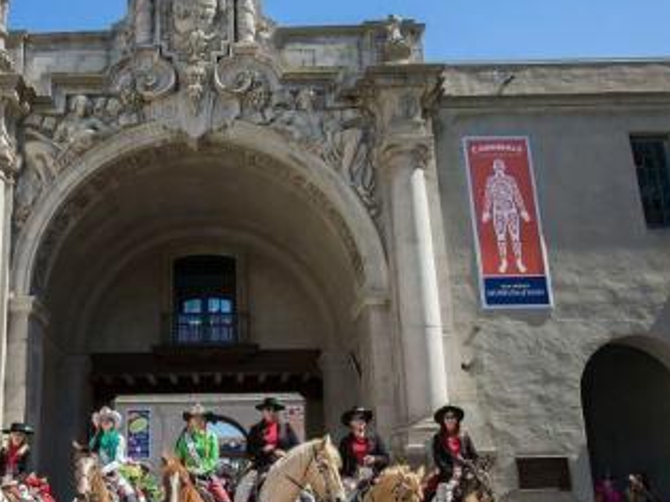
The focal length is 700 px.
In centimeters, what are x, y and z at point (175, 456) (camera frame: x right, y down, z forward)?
(-217, 280, 915)

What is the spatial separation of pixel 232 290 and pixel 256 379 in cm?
329

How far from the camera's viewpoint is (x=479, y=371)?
17.1 m

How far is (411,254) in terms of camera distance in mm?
17231

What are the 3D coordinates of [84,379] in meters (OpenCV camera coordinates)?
(-7.61, 3.91, 20.03)

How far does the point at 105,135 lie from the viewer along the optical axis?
1754 centimetres

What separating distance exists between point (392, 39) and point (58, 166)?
916 cm

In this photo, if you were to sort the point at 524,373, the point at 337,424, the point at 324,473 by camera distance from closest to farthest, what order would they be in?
the point at 324,473
the point at 524,373
the point at 337,424

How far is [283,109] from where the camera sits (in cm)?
1859

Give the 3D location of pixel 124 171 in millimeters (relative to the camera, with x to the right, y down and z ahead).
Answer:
(-5642, -2155, 18099)

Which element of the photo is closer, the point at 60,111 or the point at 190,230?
the point at 60,111

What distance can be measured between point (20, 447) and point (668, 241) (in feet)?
52.4

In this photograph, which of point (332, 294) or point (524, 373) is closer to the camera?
point (524, 373)

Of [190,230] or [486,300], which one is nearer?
[486,300]

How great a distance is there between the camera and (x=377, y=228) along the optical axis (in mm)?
17946

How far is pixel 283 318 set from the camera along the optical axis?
2232 centimetres

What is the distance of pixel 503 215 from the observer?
60.7ft

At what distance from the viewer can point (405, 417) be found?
637 inches

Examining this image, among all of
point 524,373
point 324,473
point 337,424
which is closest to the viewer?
point 324,473

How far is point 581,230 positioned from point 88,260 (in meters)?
13.2

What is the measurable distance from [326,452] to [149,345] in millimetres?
13708

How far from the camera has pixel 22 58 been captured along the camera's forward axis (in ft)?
59.6

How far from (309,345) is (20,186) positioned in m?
10.1
